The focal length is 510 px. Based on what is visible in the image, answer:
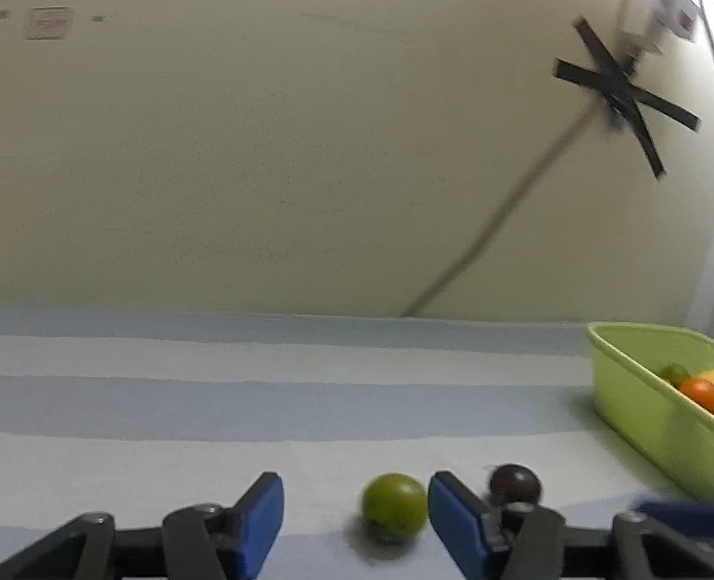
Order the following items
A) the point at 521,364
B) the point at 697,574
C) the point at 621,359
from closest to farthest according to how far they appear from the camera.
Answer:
the point at 697,574 → the point at 621,359 → the point at 521,364

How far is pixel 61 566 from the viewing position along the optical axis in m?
0.071

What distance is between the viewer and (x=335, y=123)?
38.2 centimetres

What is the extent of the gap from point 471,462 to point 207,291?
0.252 metres

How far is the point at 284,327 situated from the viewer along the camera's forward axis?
1.263 ft

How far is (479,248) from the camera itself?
1.521ft

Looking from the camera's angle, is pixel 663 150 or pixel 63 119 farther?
pixel 663 150

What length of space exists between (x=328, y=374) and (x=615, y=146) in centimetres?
38.4

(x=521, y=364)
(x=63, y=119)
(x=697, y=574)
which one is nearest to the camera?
(x=697, y=574)

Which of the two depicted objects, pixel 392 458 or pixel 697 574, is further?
pixel 392 458

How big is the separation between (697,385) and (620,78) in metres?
0.338

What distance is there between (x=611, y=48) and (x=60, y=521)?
0.564 m

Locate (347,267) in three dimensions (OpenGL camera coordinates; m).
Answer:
(-0.008, 0.019, -0.430)

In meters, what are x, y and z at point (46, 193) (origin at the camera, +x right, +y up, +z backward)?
(-0.231, 0.081, -0.327)

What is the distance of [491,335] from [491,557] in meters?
0.366

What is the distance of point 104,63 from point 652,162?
21.26 inches

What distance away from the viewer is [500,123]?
1.387 feet

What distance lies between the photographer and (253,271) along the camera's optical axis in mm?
405

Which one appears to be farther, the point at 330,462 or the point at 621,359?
the point at 621,359

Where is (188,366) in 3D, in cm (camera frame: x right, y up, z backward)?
(-10.4, -4.4, -29.7)

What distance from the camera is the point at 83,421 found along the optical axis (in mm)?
221

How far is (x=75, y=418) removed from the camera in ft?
0.725

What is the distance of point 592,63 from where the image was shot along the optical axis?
0.425 m
